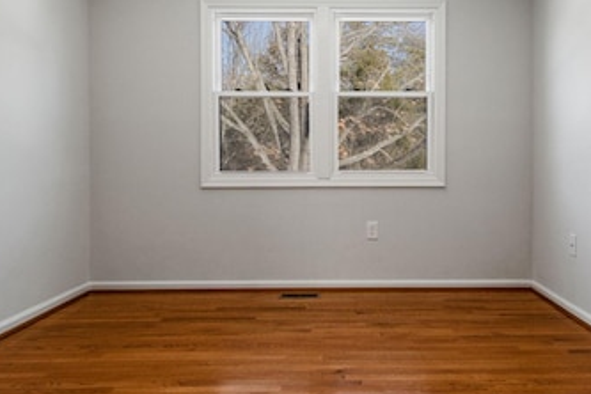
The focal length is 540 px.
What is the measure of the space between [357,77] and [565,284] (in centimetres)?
202

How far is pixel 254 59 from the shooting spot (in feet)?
13.1

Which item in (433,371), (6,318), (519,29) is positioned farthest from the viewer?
(519,29)

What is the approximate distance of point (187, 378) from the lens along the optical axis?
7.85ft

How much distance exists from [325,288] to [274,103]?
141cm

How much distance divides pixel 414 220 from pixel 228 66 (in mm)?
1790

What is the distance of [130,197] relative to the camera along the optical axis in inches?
158

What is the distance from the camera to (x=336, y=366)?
8.08 ft

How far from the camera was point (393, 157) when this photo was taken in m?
3.93

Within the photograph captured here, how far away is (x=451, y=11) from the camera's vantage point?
148 inches

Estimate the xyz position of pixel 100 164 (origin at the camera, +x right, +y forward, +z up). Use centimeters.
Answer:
(-139, 402, 25)

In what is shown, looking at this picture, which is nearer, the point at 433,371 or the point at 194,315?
the point at 433,371

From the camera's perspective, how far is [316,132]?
392 cm

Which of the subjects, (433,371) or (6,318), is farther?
(6,318)

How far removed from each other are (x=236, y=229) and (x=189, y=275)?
19.1 inches

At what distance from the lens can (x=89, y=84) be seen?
13.1ft

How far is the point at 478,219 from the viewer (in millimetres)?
3829

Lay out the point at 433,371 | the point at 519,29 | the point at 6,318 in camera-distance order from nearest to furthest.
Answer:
the point at 433,371 → the point at 6,318 → the point at 519,29

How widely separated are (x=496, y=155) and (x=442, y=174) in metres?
0.42

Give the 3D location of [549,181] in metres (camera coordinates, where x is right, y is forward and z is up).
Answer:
(1.73, 3.47, 0.10)

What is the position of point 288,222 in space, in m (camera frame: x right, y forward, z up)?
(-0.04, 3.96, -0.18)

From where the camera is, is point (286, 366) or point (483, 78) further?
point (483, 78)

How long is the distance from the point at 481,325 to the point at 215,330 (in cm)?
150
